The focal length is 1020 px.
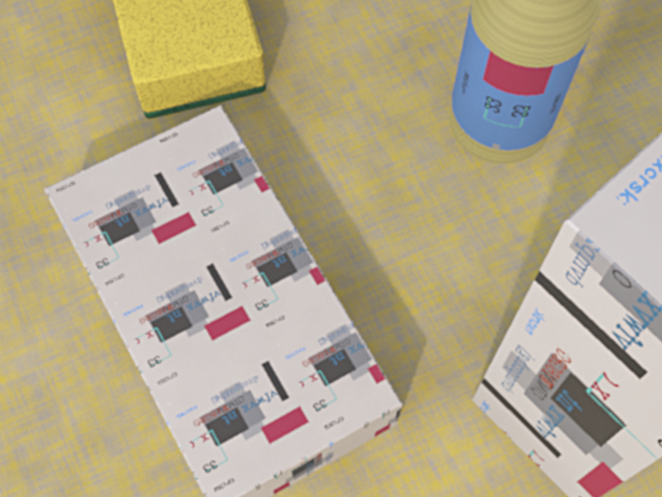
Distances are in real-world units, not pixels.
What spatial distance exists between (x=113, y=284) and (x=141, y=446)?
0.258 ft

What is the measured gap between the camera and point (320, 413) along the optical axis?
0.448m

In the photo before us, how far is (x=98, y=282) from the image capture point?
0.472 meters

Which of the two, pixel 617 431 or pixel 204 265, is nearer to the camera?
pixel 617 431

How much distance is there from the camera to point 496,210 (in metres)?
0.532

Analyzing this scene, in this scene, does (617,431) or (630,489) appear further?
(630,489)

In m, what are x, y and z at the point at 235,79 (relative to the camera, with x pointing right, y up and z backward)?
(-0.050, 0.088, -0.539)

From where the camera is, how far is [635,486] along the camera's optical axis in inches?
18.73

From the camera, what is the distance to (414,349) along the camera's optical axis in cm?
50.2

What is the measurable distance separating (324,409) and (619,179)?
0.635 ft

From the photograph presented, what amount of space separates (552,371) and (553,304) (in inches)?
1.99

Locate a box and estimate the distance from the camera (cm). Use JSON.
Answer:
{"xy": [224, 312], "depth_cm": 46.6}

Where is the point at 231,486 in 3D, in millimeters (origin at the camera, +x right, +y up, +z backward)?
(-42, -102, -436)

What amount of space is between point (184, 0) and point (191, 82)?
0.044 metres

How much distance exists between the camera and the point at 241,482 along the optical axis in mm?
436

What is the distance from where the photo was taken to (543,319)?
0.359m

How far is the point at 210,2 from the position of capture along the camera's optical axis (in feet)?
1.759
